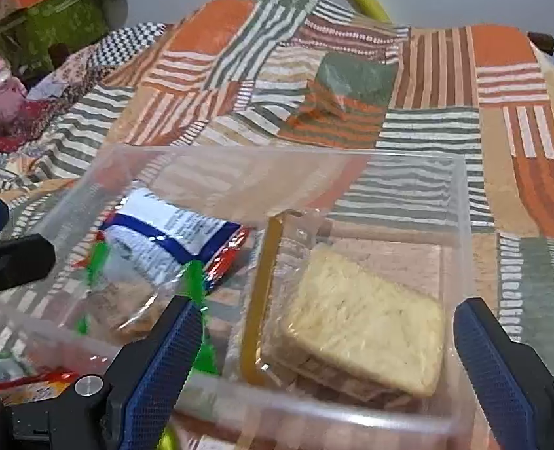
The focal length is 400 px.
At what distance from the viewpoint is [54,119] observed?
84.7cm

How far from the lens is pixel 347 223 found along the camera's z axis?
29.1 centimetres

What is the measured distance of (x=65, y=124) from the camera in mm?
581

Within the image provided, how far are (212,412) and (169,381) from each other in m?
0.109

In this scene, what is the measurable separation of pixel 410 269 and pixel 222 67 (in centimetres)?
49.0

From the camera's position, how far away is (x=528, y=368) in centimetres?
7.0

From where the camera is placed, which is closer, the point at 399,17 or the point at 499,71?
the point at 499,71

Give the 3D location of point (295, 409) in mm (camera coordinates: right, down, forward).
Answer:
(5, 65, 132)

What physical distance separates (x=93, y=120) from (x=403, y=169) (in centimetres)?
53.6

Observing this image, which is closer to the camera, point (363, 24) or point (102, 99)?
point (102, 99)

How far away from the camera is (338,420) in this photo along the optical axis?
127 millimetres

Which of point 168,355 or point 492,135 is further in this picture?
point 492,135

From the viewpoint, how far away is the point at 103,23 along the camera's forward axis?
1586 mm

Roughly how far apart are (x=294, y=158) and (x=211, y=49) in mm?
499

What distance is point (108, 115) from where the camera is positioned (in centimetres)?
59.5

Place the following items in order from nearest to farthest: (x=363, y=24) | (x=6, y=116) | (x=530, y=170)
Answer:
(x=530, y=170) < (x=363, y=24) < (x=6, y=116)

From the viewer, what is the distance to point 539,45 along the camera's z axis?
71.5 cm

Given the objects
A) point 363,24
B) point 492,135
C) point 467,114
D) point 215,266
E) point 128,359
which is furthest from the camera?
point 363,24

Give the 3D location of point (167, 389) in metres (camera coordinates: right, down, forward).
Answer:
(-0.027, 0.040, 0.091)

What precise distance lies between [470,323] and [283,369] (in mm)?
110

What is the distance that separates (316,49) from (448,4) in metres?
1.047

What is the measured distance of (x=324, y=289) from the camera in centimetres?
17.8

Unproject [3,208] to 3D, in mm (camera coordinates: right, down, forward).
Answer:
(-147, -6, 180)
